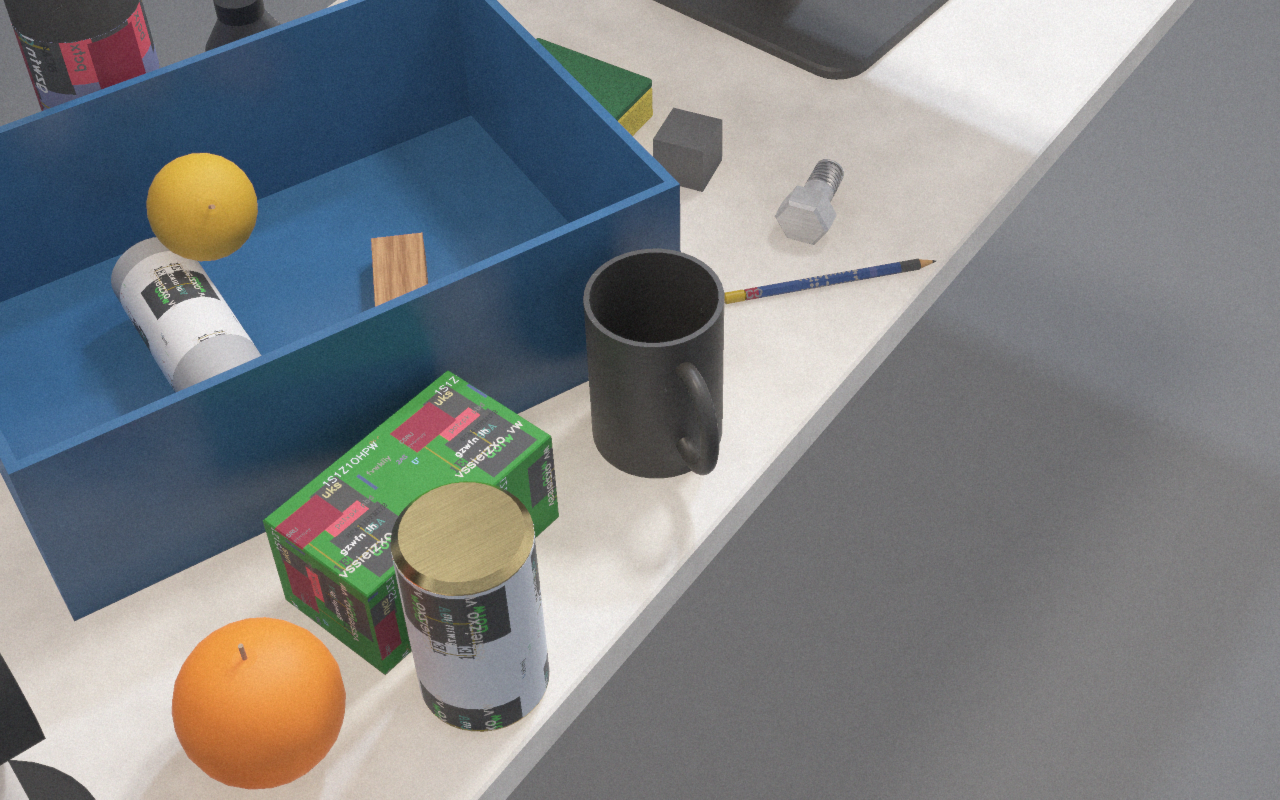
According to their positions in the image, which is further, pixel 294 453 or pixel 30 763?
pixel 294 453

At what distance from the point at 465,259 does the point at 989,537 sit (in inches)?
40.00

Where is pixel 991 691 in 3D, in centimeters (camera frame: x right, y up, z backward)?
(36.3, -30.1, -182.5)

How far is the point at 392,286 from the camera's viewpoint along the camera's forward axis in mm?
1063

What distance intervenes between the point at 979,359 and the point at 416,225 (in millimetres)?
1157

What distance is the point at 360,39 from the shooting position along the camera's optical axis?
1113 mm

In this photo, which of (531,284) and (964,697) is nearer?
(531,284)

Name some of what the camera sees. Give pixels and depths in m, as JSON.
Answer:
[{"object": "mug", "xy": [656, 377], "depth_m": 0.925}, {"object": "bolt", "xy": [811, 204], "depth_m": 1.090}]

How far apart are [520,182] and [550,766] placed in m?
0.806

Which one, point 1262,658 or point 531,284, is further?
point 1262,658

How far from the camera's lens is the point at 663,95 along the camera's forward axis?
121.7 cm

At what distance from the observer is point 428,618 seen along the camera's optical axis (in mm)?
809

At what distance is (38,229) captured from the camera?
107.2 cm

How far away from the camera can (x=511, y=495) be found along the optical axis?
82.5 cm

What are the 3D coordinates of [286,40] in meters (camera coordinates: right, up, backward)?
(-0.216, 0.220, -1.083)

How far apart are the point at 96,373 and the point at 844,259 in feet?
1.503

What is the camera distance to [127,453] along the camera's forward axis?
0.874 metres

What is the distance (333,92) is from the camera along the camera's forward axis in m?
1.127
